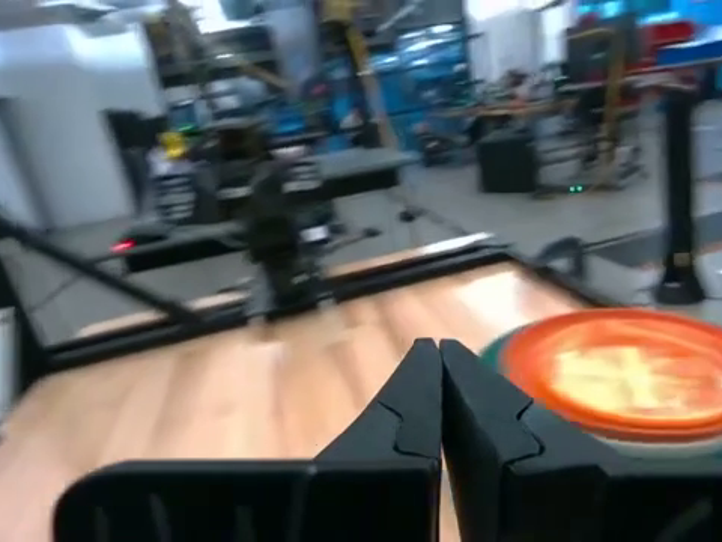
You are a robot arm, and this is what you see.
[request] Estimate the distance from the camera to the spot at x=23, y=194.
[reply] About 5.26 m
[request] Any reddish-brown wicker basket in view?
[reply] No
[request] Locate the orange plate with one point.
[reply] x=635, y=369
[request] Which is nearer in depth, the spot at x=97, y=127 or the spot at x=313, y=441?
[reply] The spot at x=313, y=441
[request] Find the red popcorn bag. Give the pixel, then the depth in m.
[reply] The camera can't see the red popcorn bag from here.
